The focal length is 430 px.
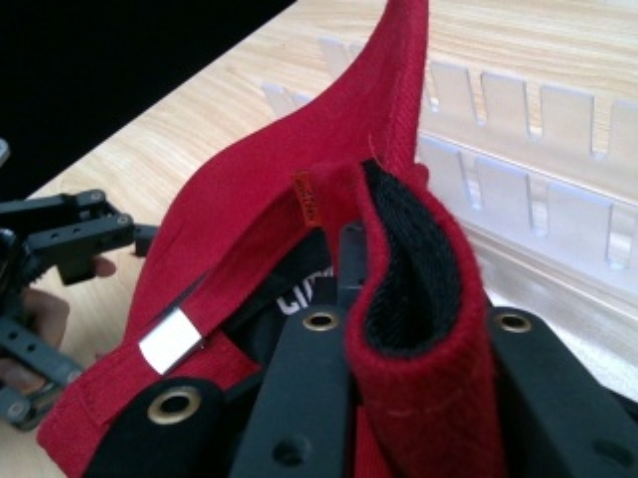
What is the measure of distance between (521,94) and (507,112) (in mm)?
17

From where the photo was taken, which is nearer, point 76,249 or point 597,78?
point 76,249

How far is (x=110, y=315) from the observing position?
0.34 meters

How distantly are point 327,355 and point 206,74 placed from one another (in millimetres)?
528

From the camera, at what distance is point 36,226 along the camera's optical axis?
257 millimetres

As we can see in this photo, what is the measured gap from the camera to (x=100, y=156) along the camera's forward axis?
494 mm

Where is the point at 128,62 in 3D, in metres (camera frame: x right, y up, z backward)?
(-0.315, 0.295, -0.748)

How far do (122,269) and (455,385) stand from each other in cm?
35.0

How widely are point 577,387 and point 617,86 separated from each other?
0.34 metres

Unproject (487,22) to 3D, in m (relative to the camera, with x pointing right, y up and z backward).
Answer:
(0.165, 0.212, -0.409)

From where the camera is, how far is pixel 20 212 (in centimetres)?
25.1

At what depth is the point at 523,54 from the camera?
36.2cm

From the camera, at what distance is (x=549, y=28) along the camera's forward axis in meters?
0.37

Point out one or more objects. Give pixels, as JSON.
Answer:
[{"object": "clear slotted acrylic rack", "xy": [575, 190]}, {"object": "red crown", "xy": [256, 210]}]

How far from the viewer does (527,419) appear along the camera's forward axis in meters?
0.06

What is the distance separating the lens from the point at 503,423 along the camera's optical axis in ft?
0.22

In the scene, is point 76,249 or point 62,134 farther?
point 62,134

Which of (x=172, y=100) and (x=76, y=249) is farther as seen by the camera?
(x=172, y=100)
